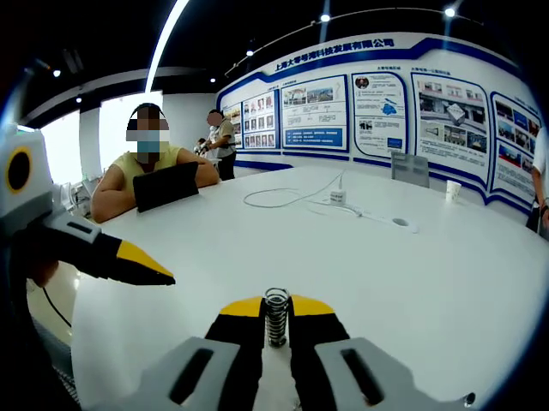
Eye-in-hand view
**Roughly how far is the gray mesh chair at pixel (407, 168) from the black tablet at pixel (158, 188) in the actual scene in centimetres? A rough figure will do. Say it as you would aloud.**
one hundred eighty-six centimetres

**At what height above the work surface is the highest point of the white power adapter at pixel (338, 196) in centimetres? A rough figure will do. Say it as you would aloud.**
four centimetres

